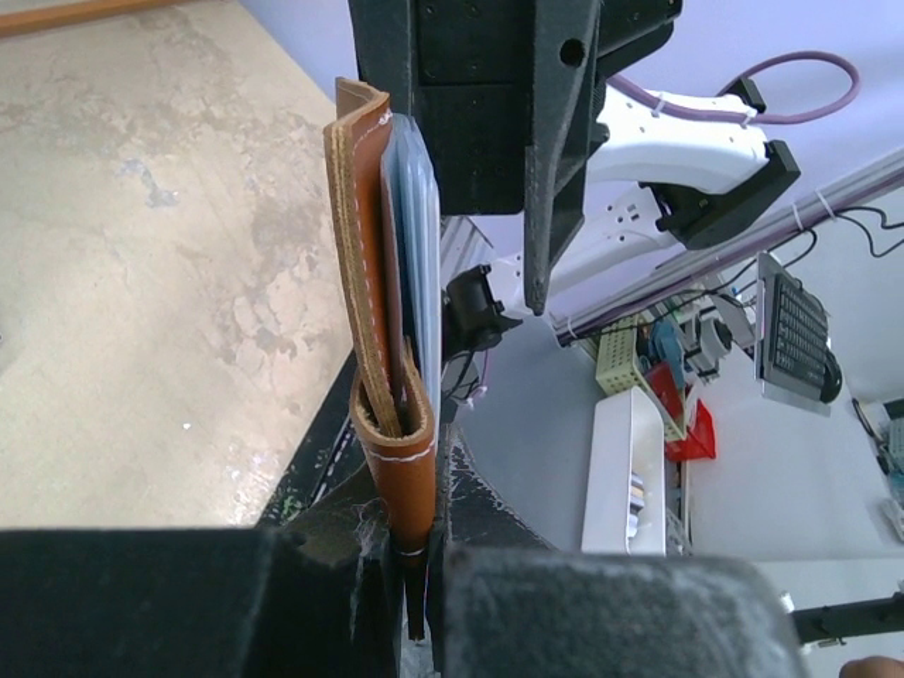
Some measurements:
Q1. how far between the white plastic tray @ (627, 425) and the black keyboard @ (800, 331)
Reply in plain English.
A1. Roughly 0.288m.

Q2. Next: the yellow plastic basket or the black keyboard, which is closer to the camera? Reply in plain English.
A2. Closer: the black keyboard

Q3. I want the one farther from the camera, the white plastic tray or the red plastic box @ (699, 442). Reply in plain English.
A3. The red plastic box, it's more distant.

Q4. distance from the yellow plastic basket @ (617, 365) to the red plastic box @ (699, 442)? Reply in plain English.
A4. I'd say 2.442m.

